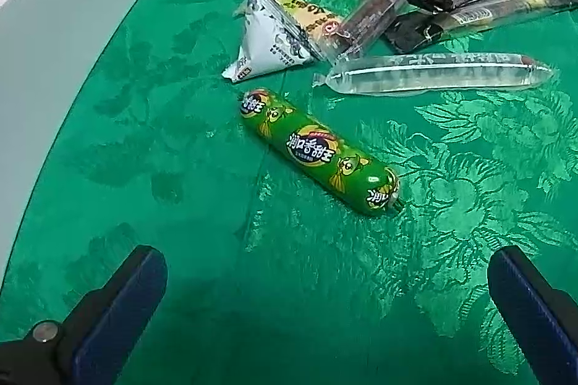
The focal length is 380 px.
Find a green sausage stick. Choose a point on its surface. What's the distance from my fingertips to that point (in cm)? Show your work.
Where the fingertips would meet: at (323, 237), depth ≈ 13.1 cm
Green sausage stick: at (348, 172), depth ≈ 16.1 cm
Forward = object depth - fingertip depth = 16.1 - 13.1 = 3.0 cm
Right of the fingertips ≈ 1.1 cm
Down from the fingertips ≈ -2.0 cm
Total distance = √(forward² + right² + down²) = √(3.0² + 1.1² + (-2.0)²) = 3.8 cm
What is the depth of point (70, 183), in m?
0.193
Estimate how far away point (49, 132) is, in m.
0.212
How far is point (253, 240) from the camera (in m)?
0.165
